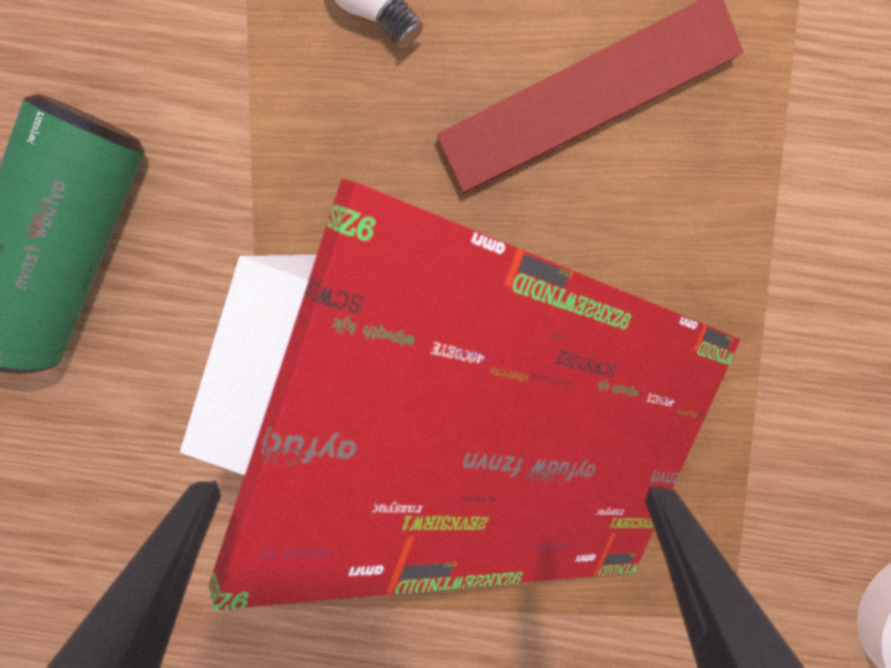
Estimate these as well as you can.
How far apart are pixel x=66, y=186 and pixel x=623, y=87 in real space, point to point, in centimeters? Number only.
27
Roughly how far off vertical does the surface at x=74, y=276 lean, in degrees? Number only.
15
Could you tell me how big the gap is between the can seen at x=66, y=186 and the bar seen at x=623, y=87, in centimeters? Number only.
15
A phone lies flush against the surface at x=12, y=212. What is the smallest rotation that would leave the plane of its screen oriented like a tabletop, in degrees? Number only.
0
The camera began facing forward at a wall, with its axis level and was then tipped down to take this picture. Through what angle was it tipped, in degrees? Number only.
81
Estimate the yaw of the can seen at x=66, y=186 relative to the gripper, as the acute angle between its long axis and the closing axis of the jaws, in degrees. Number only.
64
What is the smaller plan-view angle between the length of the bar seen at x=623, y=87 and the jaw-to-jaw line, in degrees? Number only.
27
